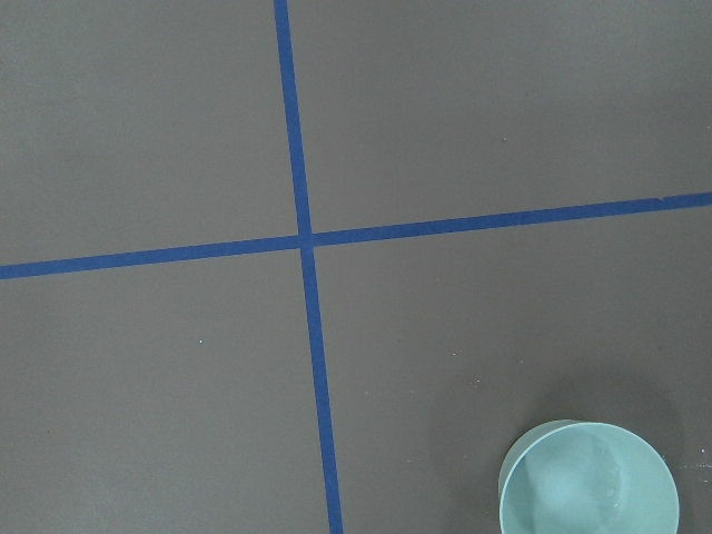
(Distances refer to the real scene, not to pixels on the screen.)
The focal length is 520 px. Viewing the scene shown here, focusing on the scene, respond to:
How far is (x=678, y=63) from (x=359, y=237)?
0.275 meters

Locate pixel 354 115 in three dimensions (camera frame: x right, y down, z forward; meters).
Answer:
(-0.001, -0.117, 0.390)

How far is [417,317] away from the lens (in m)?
0.392

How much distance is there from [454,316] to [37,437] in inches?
13.07

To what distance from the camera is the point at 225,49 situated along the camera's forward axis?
1.278 feet

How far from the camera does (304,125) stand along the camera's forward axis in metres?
0.391

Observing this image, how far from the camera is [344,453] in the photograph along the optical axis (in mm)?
394

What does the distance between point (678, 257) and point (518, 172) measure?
0.450 ft

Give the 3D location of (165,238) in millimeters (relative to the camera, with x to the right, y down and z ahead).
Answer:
(-145, -23, 392)

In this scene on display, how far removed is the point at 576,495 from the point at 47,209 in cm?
45.8

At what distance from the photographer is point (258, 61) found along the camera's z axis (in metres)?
0.390

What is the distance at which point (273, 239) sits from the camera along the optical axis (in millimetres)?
392

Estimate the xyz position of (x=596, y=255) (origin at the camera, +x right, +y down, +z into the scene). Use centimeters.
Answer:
(18.3, -1.1, 39.1)

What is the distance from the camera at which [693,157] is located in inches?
15.37

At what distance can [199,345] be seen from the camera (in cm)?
39.3

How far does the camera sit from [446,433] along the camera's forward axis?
1.292 feet

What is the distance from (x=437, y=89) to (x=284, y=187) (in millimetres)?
138

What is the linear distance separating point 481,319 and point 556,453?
117 mm
